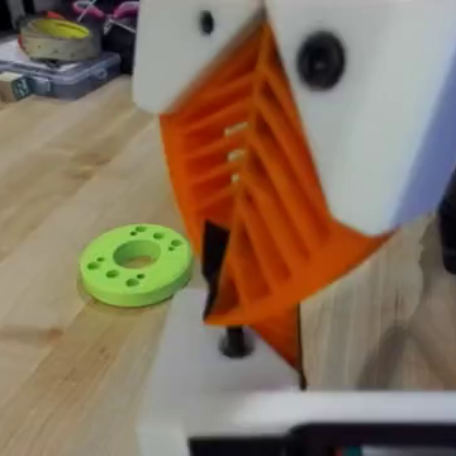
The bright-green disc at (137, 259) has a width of 8.7 centimetres.
